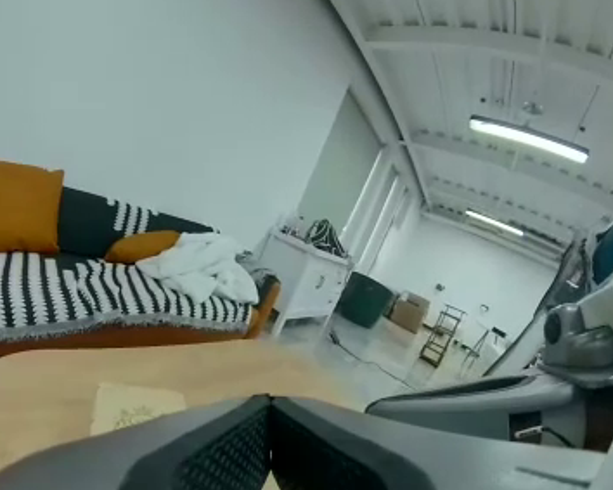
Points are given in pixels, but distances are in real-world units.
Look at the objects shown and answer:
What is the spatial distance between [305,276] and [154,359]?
1539 mm

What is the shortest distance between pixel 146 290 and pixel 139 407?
73.0 cm

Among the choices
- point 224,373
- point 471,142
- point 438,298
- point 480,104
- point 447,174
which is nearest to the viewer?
point 224,373

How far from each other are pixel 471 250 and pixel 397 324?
2.13 metres

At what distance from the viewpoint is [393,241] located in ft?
16.80

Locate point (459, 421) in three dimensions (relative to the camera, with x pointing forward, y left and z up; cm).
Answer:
(8.3, -6.2, -6.6)

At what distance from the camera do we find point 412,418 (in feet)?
0.31

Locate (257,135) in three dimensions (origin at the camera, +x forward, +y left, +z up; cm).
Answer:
(174.7, 32.9, 76.7)

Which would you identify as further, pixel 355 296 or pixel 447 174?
pixel 447 174

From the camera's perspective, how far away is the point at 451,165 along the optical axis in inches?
152.32

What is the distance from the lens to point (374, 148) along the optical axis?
3416mm

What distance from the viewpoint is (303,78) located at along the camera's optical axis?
1875 mm

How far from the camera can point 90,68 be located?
33.16 inches

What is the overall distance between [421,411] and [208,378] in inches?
22.56

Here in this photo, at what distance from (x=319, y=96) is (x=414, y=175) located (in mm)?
2996

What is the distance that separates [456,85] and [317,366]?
281.5 cm

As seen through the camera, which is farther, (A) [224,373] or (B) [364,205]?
(B) [364,205]

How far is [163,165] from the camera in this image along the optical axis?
130.3cm

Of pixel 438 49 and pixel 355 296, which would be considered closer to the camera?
pixel 438 49

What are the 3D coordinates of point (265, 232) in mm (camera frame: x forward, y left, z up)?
(2155, 336, 104)

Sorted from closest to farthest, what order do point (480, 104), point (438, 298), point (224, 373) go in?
point (224, 373) → point (480, 104) → point (438, 298)

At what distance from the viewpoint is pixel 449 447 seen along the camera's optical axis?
54 mm

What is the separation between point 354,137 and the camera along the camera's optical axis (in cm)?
291.0
